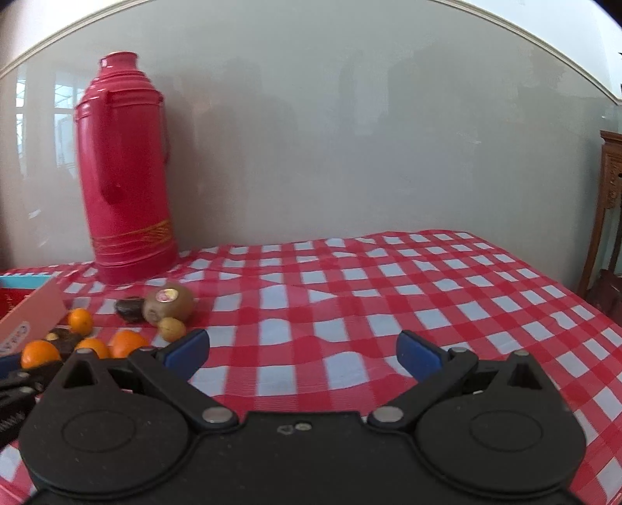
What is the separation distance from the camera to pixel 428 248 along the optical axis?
0.467 meters

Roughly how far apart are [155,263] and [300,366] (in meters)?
0.290

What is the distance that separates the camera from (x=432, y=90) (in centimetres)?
46.0

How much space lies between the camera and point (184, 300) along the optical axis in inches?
10.93

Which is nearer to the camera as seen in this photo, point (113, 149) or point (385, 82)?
point (113, 149)

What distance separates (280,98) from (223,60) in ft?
0.429

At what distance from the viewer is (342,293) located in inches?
13.44

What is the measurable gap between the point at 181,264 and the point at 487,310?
17.29 inches

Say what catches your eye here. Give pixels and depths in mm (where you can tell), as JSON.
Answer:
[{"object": "wooden chair", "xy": [610, 175]}, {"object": "kiwi", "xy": [169, 303], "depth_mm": 263}]

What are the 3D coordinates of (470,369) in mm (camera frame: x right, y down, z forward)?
(50, 32, 72)

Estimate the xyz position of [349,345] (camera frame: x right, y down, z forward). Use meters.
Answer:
(0.042, 0.074, 0.252)

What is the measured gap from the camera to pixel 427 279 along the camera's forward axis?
1.190ft

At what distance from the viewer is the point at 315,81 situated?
1.446 feet

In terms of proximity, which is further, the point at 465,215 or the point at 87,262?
the point at 465,215

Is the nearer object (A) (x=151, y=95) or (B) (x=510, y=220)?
(A) (x=151, y=95)

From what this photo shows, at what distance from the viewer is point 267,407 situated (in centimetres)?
19.0

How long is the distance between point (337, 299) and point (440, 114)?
44.7cm

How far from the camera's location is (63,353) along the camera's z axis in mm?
200
